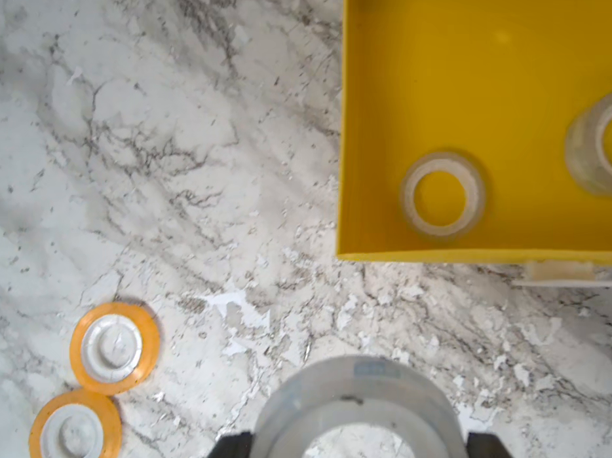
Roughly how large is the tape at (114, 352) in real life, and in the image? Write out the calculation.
True size ≈ 5.6 cm
Opposite edges: (70, 349), (158, 349)
Size in the image = 158 - 70 = 88 px
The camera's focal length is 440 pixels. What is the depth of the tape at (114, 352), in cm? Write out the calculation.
Depth = focal length * true size / size in the image = 440 * 5.6 / 88 = 28.0 cm
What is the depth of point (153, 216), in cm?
29.9
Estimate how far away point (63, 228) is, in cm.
30.0
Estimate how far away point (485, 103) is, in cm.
22.6
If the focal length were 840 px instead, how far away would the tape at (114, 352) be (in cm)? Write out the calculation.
Depth = focal length * true size / size in the image = 840 * 5.6 / 88 = 53.5 cm
